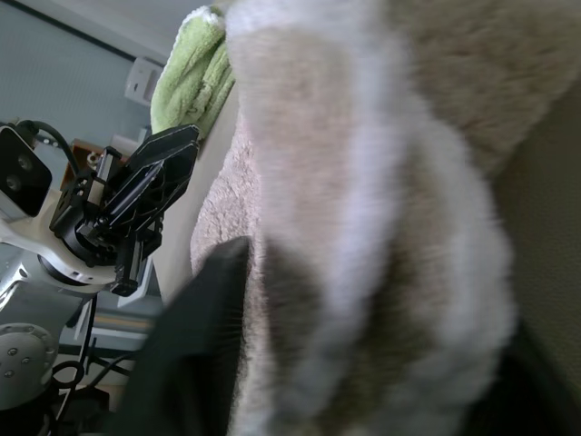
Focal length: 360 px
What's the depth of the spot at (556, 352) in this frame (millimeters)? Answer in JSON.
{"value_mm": 71}
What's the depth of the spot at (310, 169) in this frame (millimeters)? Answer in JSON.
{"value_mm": 64}
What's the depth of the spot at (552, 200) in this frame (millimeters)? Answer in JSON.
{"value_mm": 74}
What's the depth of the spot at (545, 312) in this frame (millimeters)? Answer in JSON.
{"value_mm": 74}
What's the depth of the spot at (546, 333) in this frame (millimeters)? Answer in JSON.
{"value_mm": 73}
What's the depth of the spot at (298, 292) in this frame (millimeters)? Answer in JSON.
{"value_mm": 64}
